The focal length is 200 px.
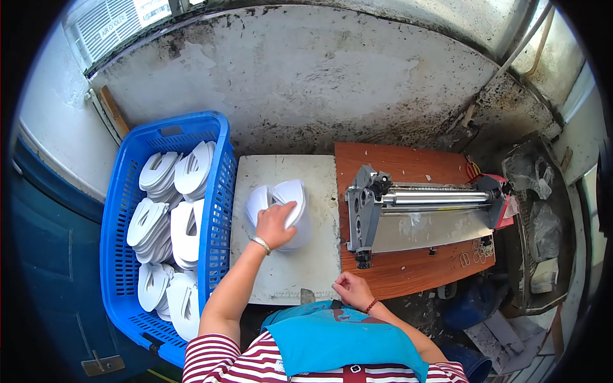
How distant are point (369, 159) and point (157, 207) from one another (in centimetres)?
87.6

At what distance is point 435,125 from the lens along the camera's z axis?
797mm

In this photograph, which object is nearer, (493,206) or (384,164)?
(493,206)

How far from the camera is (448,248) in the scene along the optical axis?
0.636m

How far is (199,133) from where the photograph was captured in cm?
61.7

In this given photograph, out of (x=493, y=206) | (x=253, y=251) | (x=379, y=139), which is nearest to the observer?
(x=253, y=251)

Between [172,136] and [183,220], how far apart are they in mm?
359

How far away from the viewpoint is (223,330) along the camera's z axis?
0.845 feet

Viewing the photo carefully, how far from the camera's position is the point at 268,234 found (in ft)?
1.420

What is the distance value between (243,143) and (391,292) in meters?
0.898

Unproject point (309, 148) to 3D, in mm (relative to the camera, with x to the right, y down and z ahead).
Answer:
(-18, -196, 983)

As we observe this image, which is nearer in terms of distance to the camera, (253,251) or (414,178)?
(253,251)

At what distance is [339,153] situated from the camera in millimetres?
764

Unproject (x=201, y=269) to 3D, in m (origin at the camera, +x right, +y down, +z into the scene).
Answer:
(-0.268, 0.198, 0.389)

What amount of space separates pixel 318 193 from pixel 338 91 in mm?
376

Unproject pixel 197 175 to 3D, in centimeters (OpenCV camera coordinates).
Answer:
(-39.6, -4.0, 59.1)

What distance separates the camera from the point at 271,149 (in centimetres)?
97.4

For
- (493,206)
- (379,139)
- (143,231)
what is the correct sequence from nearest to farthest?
(493,206) → (143,231) → (379,139)

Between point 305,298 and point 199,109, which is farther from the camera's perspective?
point 199,109

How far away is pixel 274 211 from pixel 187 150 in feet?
1.743

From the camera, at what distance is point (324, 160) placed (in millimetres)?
754

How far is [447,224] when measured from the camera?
0.470 m

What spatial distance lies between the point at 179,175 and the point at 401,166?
87.4cm
